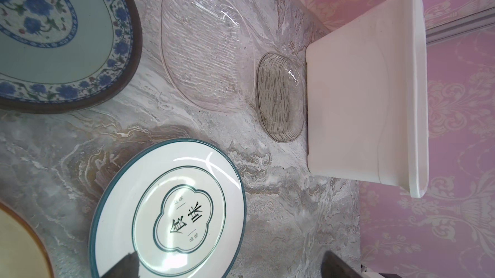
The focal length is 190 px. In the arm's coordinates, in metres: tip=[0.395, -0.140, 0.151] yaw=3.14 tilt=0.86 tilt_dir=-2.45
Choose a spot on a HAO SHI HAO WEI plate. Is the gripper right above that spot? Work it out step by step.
HAO SHI HAO WEI plate: pixel (171, 208)
Where the gripper would land: (145, 212)
Error right in the picture ≈ 0.027 m
Error up in the picture ≈ -0.001 m
Picture right, in the arm's axes = (cos(yaw), sin(yaw)) = (cos(3.14), sin(3.14)) = (-1.000, 0.002)
Picture up, in the arm's axes = (-sin(yaw), cos(yaw)) = (-0.002, -1.000)
Move = error right × picture right + error up × picture up = 0.027 × (-1.000, 0.002) + (-0.001) × (-0.002, -1.000) = (-0.027, 0.001) m
Target = tip + move = (0.395, -0.140) + (-0.027, 0.001) = (0.368, -0.139) m
Length of the move = √((-0.027)² + 0.001²) = 0.027 m
Lined up (within 0.02 m)? 0.027 ≥ 0.02, so no
